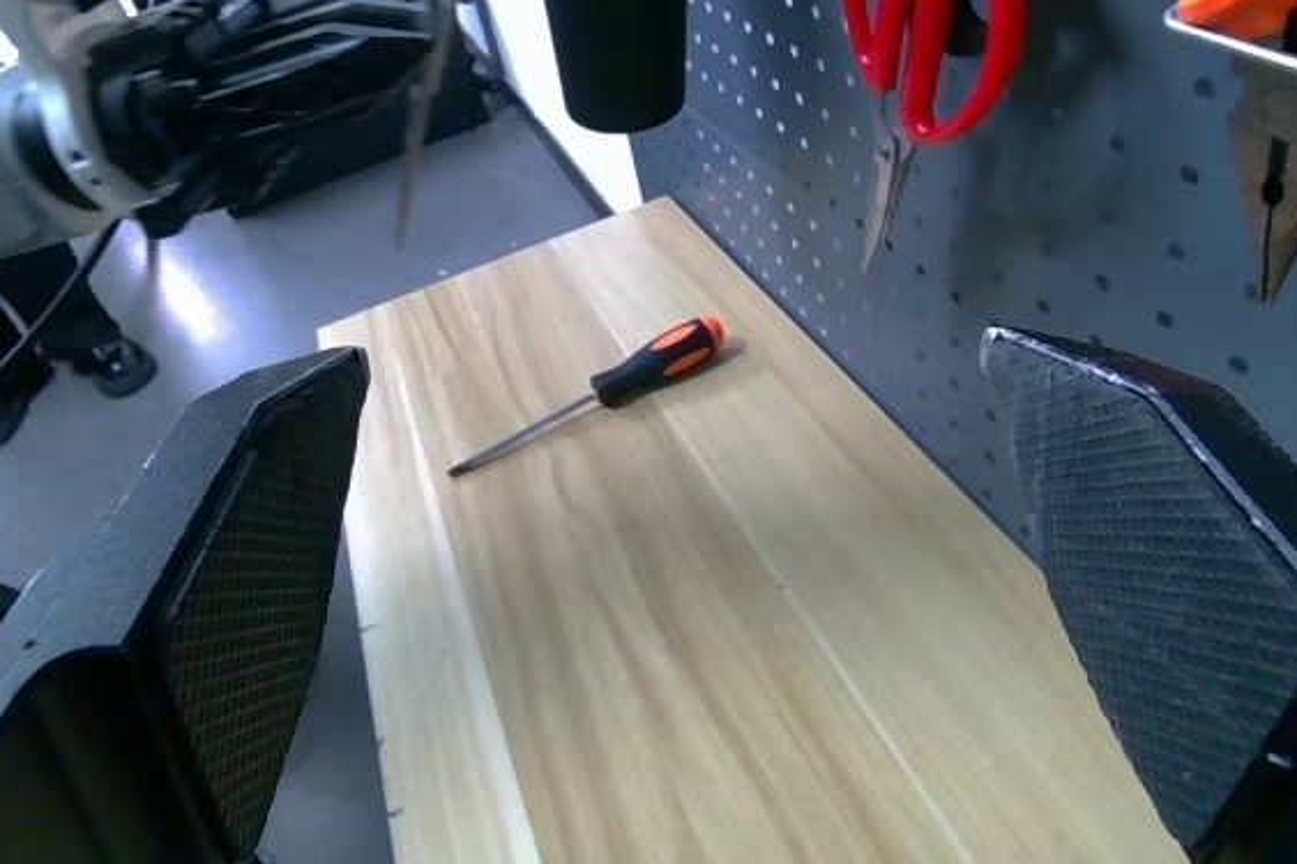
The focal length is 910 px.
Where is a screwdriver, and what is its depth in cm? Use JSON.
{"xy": [692, 344], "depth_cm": 53.7}
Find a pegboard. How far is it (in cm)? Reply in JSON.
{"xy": [1081, 217], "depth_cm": 27.6}
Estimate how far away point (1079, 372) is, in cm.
8.5
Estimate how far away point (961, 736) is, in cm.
33.6
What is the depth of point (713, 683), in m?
0.372
